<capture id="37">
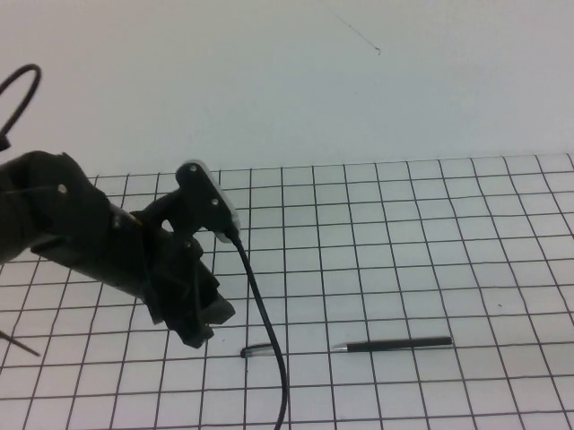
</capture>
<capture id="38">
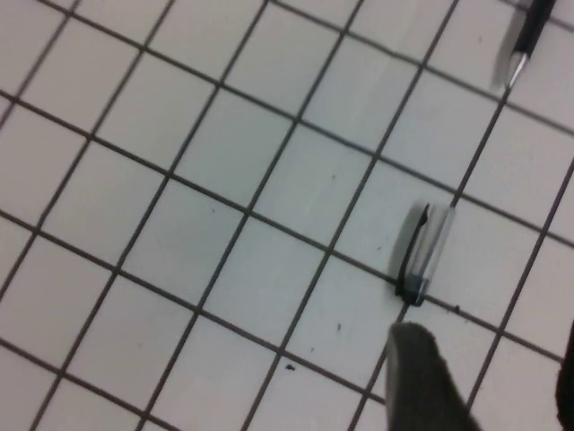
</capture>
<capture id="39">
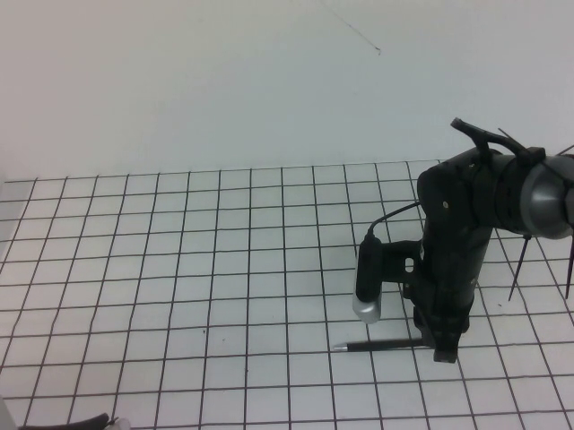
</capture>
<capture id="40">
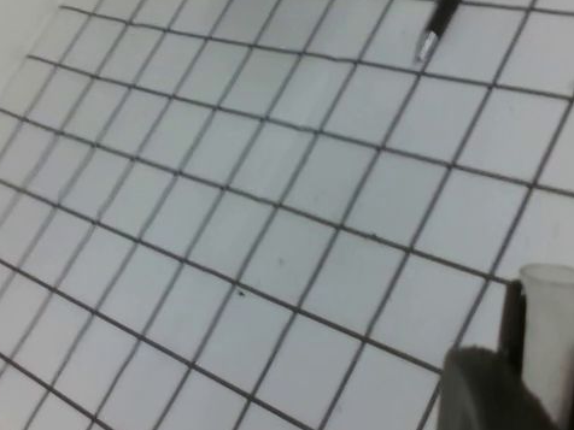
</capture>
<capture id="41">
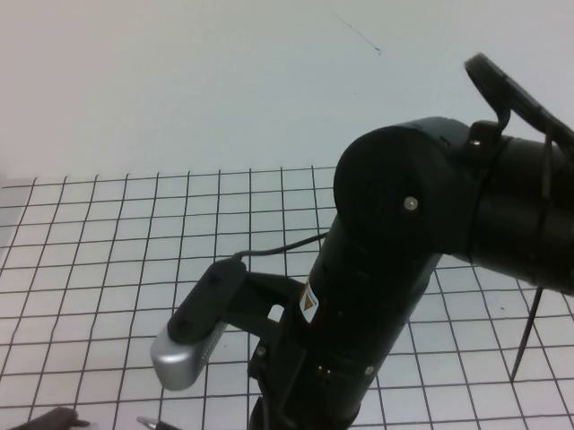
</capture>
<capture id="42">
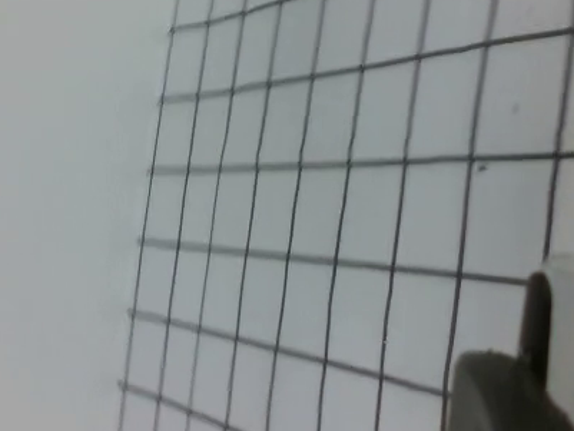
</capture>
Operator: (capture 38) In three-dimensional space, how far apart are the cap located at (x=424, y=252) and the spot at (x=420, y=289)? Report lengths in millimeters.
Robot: 15
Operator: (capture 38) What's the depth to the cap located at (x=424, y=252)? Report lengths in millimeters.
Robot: 231
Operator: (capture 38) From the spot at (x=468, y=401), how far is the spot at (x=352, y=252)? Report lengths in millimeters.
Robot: 76
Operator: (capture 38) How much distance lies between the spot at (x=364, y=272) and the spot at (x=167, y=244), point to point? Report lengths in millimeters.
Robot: 86
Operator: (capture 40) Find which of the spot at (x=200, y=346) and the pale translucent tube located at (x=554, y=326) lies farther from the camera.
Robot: spot at (x=200, y=346)
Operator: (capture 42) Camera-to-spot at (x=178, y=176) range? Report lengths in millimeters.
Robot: 567
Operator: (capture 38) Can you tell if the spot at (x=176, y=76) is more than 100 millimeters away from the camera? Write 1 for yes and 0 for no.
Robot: 1
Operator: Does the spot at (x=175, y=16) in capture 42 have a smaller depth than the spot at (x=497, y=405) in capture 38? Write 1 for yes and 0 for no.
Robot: 0
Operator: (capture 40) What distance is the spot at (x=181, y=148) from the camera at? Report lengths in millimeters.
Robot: 446
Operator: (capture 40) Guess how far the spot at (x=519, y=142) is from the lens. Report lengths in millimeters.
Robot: 354
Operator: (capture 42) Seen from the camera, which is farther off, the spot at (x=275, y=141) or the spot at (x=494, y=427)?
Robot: spot at (x=275, y=141)
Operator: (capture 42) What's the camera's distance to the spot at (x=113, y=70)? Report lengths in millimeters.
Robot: 566
